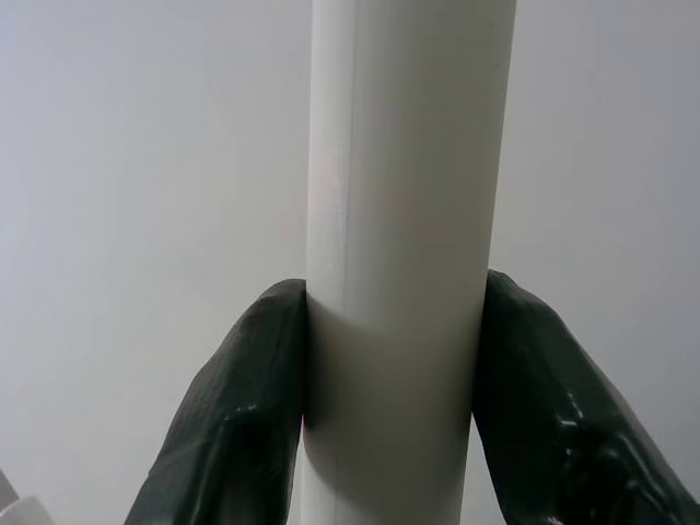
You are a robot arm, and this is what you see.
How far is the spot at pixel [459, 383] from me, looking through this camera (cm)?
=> 7.7 centimeters
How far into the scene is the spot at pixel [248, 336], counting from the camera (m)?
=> 0.067 meters
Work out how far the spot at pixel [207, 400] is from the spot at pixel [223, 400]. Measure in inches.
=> 0.1 inches
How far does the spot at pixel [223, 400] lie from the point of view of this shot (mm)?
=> 61 millimeters
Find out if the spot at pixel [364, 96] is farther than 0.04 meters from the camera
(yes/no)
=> Yes
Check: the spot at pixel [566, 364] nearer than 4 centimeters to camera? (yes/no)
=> No
